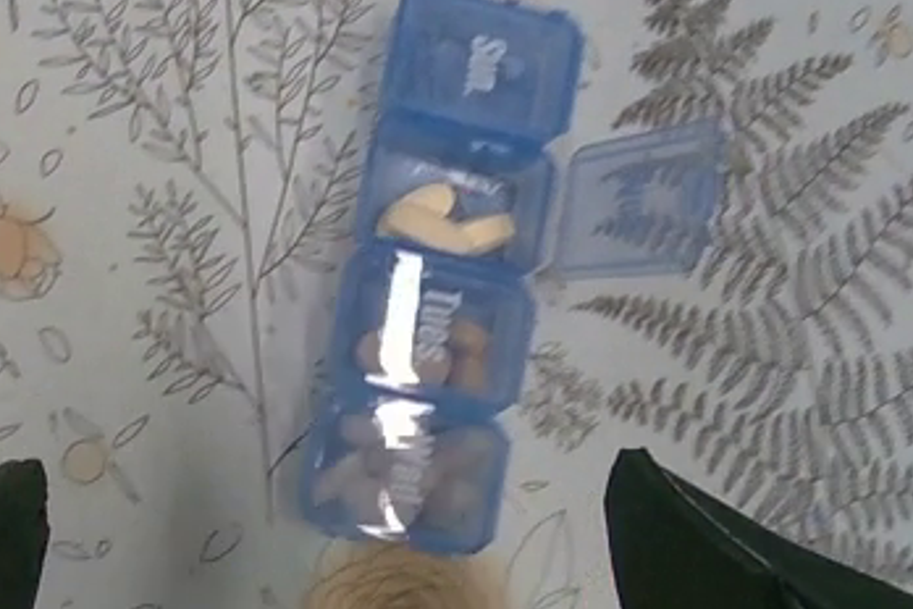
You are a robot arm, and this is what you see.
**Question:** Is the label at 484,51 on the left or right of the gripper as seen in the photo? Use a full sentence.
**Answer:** To reach the label at 484,51, the hand has to go right.

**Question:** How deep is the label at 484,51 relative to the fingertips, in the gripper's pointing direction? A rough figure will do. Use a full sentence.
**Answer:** Moving straight along its axis, the tool tip reaches the level of the label at 484,51 after 10 centimeters.

